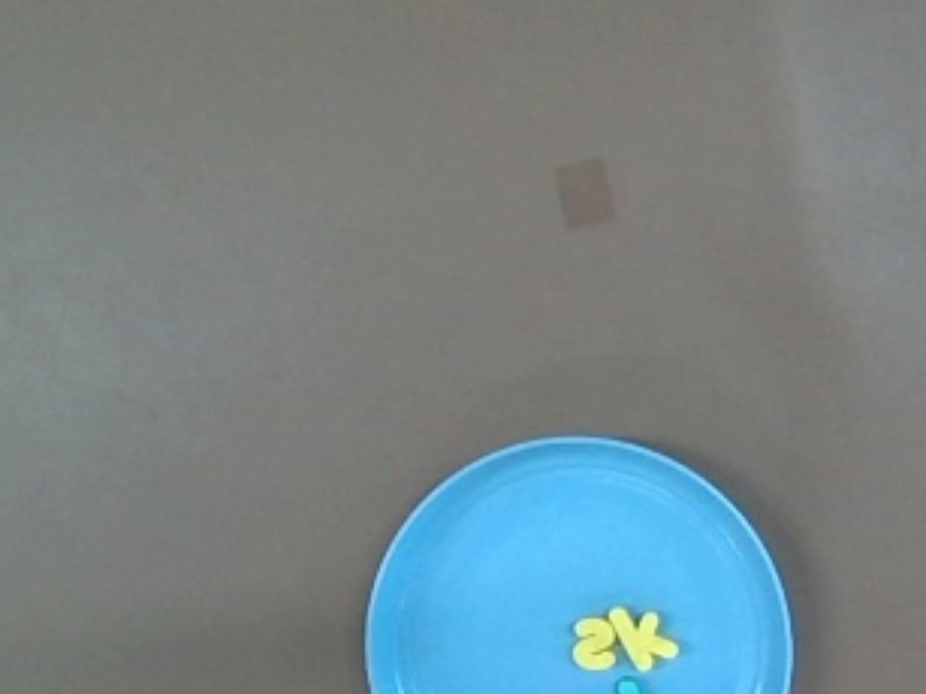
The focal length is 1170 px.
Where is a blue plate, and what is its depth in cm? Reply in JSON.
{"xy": [526, 577], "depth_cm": 55.6}
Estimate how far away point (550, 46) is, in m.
0.540
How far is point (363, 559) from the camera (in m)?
0.567
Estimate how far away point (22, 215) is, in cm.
56.6
